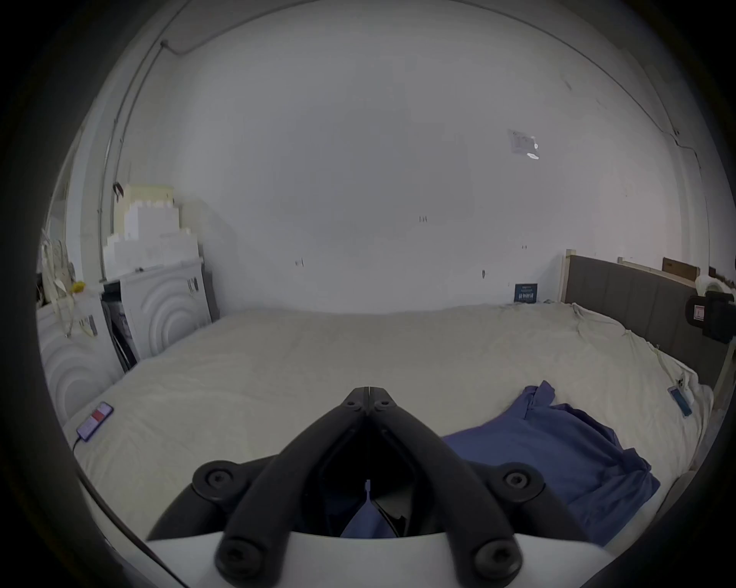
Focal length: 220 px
The point at (506,420) and the point at (243,320) differ in depth, and the closer of them is the point at (506,420).
The point at (365,350) and the point at (218,271) differ in depth, and the closer of them is the point at (365,350).
The distance from the camera to the point at (467,344) is 69.0 cm.
